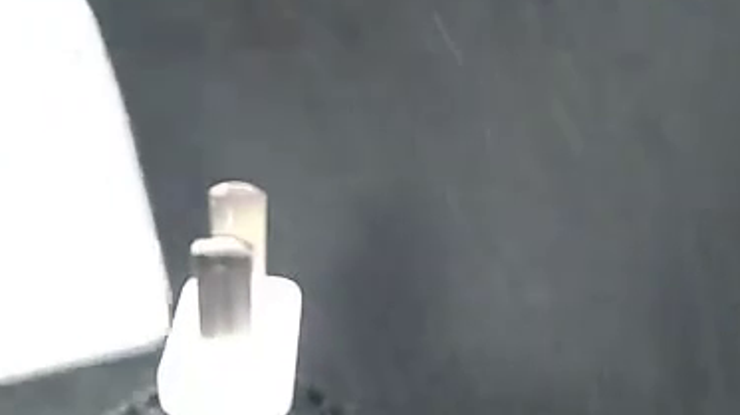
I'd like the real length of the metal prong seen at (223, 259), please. 0.5 inches.
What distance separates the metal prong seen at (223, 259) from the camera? 4.5 inches.
